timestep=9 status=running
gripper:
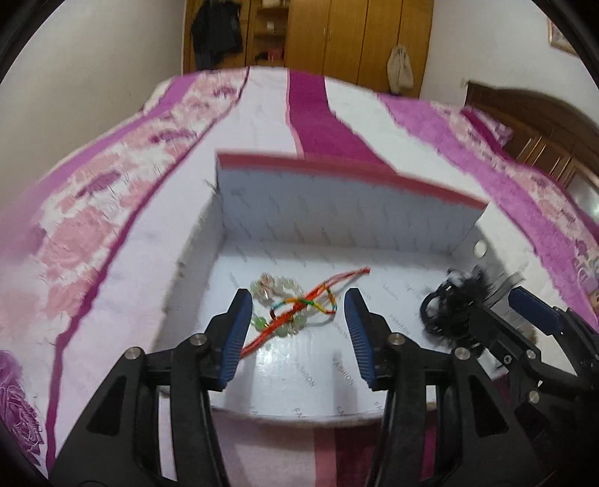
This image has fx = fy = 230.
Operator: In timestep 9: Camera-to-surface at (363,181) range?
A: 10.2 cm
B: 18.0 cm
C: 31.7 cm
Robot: B
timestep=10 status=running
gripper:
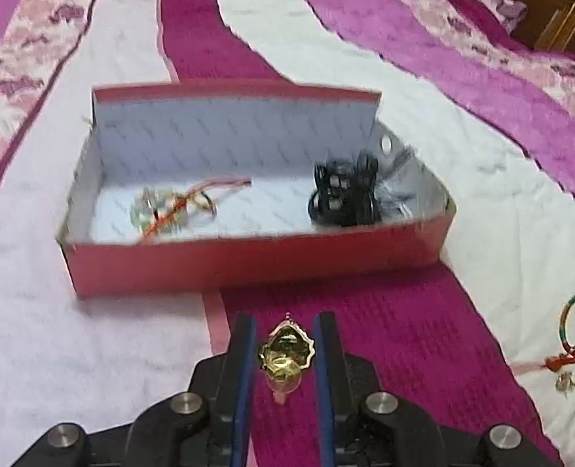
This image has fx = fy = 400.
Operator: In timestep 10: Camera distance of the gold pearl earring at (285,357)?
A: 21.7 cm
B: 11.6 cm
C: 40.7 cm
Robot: B
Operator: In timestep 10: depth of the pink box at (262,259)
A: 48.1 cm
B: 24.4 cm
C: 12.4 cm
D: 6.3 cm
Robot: B
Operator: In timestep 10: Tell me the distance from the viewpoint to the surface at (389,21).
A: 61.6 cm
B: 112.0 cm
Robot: B
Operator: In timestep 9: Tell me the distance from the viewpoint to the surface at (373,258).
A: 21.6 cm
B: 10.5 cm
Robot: A
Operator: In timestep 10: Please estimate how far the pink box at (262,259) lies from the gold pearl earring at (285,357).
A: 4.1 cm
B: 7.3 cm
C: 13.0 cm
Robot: C
